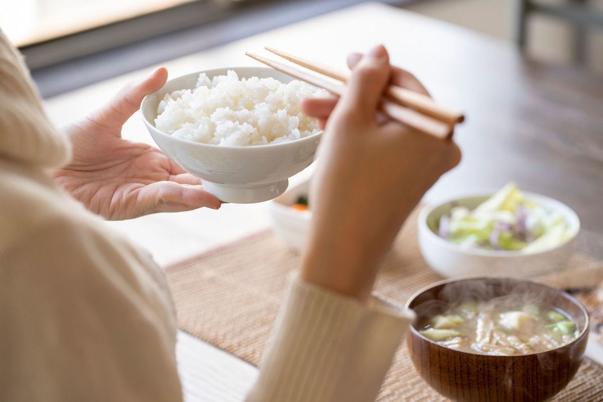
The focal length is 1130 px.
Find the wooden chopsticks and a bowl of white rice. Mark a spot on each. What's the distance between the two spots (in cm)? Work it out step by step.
Wooden chopsticks: pixel (390, 103), depth: about 64.0 cm
Bowl of white rice: pixel (234, 130), depth: about 72.7 cm
Difference in the image plane: about 9.4 cm
Depth difference = 72.7 - 64.0 = 8.7 cm
Distance = sqrt(difference in the image plane^2 + depth difference^2) = sqrt(9.4^2 + 8.7^2) = 12.8 cm
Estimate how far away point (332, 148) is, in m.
0.62
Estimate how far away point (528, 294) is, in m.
0.82
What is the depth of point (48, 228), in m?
0.56
